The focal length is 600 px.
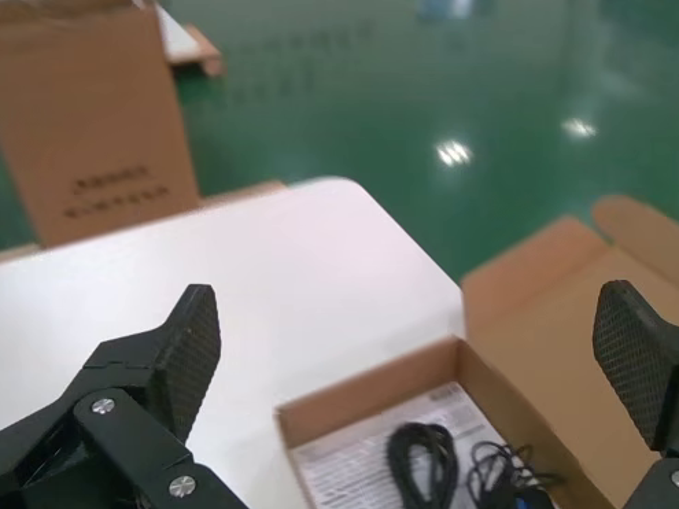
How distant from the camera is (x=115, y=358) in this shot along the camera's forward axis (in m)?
0.12

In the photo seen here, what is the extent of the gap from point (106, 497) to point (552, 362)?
41.5 centimetres

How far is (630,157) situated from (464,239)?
2.901 ft

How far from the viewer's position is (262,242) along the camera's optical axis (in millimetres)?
731

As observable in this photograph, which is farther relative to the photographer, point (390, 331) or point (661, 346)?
point (390, 331)

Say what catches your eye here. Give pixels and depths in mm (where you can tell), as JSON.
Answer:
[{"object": "cable", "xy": [423, 464]}, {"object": "sheet", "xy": [336, 475], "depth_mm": 464}, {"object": "box wall", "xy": [373, 397], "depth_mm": 493}]

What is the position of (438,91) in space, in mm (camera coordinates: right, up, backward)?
(519, 848, -3106)

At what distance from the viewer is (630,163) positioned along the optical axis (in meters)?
2.41

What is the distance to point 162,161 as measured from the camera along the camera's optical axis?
1633 mm

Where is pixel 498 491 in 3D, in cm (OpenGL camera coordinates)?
(11.2, -16.7, -41.1)

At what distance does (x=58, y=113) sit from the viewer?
1.46m

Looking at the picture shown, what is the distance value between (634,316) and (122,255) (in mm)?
706

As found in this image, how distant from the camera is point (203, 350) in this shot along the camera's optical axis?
139 millimetres

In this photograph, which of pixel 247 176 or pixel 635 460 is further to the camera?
pixel 247 176

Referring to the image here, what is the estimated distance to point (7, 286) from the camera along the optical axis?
0.73 meters

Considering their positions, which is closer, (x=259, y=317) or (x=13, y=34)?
(x=259, y=317)

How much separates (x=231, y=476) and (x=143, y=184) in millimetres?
1296

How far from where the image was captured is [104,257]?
75.1 centimetres
